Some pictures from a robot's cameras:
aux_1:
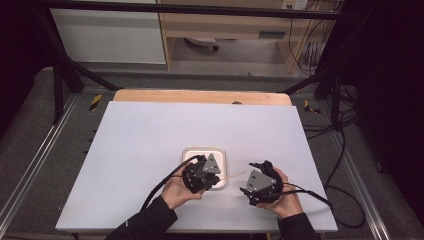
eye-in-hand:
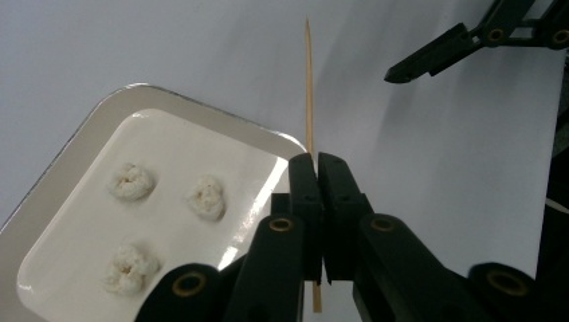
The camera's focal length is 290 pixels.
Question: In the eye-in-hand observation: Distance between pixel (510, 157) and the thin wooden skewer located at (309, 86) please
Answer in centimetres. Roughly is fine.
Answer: roughly 13cm

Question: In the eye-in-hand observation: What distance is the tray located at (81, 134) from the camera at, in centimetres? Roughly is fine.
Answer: roughly 18cm

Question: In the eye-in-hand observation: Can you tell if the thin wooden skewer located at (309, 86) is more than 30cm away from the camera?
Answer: no

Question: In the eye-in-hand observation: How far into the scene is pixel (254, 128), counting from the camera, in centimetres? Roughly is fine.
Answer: roughly 17cm

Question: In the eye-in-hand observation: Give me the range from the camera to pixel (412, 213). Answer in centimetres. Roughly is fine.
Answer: roughly 17cm

